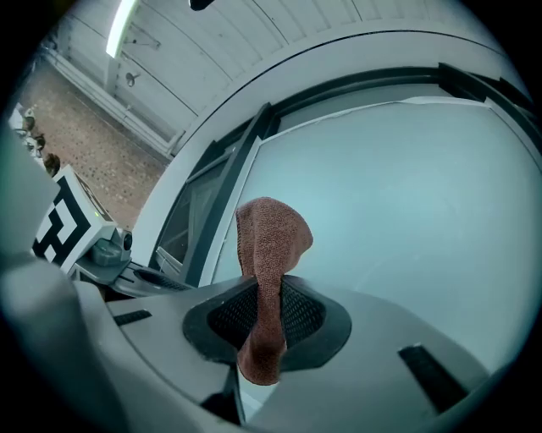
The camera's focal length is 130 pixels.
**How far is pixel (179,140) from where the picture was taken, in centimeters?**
170.2 cm

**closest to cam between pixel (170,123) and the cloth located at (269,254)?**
the cloth located at (269,254)

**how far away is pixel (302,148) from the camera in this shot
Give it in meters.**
0.559 m

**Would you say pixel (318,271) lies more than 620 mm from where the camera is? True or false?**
false

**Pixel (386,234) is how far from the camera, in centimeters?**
24.1 cm

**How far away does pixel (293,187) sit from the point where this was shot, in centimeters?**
47.8 cm

